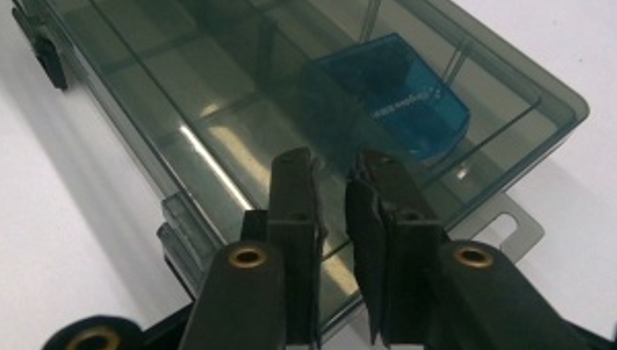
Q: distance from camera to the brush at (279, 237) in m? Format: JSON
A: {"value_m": null}
Q: Give a pixel on any box, and its distance along the optical axis in m. Format: JSON
A: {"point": [270, 38], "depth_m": 0.174}
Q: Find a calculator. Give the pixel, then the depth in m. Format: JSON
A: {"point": null, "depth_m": null}
Q: depth of the point at (134, 81)
(in m) Format: JSON
A: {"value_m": 0.192}
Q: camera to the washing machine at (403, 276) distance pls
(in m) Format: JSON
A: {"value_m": null}
